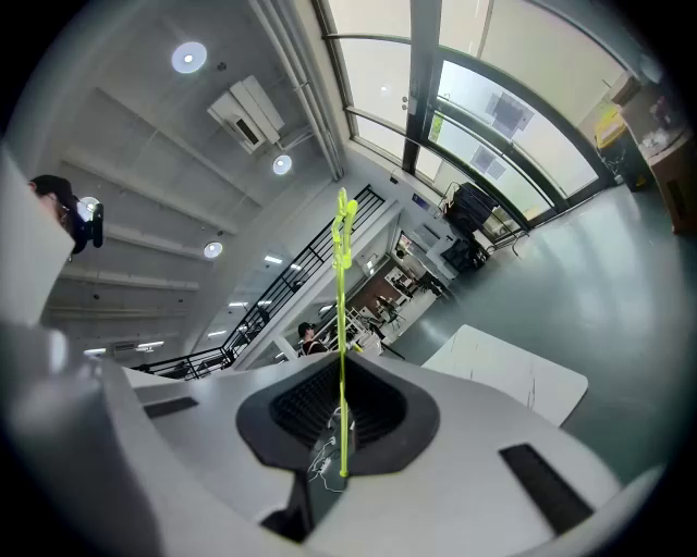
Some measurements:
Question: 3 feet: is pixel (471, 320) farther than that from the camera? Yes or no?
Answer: yes

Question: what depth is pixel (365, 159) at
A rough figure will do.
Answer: approx. 12 feet

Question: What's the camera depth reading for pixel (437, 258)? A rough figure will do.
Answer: approx. 13 feet

